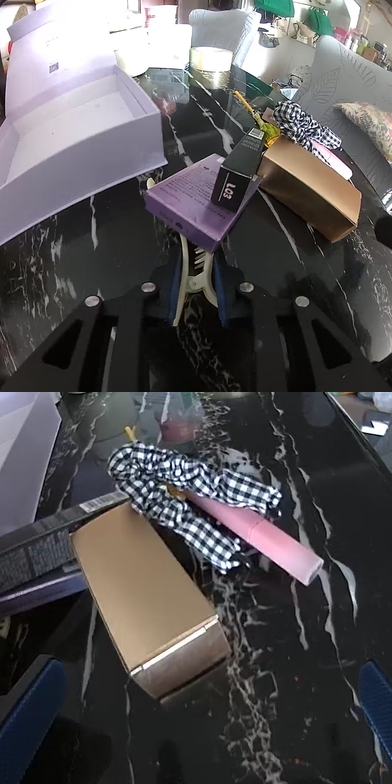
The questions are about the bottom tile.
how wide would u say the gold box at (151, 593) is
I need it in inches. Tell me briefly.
About 1.7 inches, judging by the image.
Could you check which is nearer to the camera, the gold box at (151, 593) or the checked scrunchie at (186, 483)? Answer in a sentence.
The nearer one is the gold box.
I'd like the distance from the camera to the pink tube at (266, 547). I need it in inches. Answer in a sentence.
The pink tube at (266, 547) sits about 7.2 inches away.
